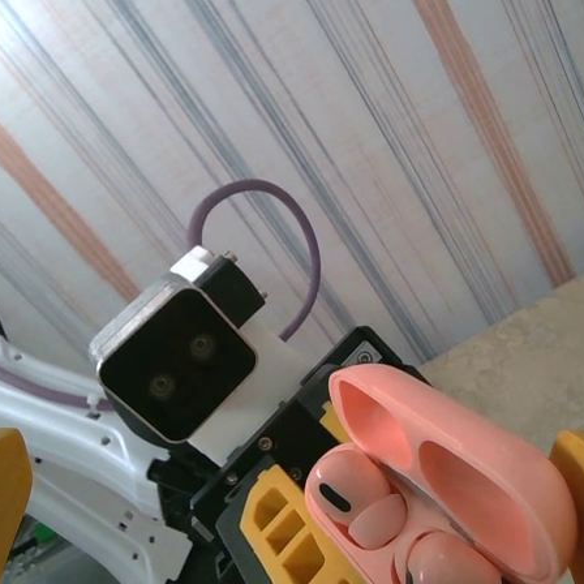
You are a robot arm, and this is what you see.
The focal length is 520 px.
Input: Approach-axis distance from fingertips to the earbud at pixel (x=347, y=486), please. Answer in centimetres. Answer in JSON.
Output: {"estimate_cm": 0.7}
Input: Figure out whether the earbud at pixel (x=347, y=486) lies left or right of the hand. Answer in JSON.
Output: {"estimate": "right"}
